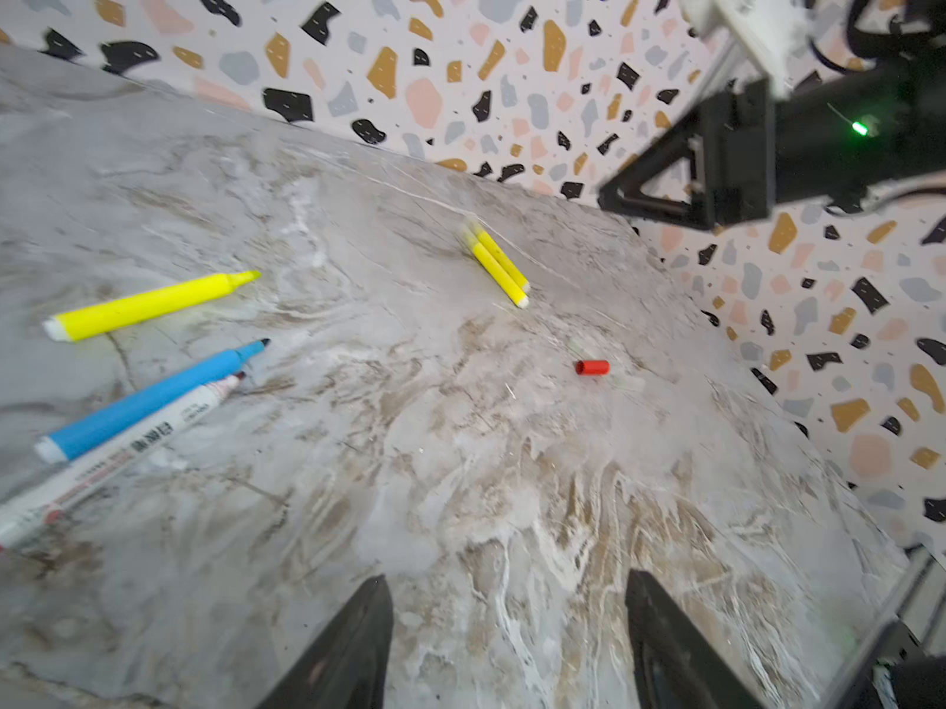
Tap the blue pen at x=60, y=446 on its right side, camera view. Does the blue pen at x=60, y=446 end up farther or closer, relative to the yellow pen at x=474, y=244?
farther

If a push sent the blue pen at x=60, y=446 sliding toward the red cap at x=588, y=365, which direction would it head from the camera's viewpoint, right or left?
right

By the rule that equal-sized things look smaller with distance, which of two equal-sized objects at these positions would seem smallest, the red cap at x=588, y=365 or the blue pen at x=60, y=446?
the red cap

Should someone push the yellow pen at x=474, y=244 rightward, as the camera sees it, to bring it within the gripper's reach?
yes

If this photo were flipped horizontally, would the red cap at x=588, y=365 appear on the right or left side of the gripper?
left

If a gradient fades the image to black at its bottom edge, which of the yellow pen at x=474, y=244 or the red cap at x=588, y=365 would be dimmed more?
the red cap

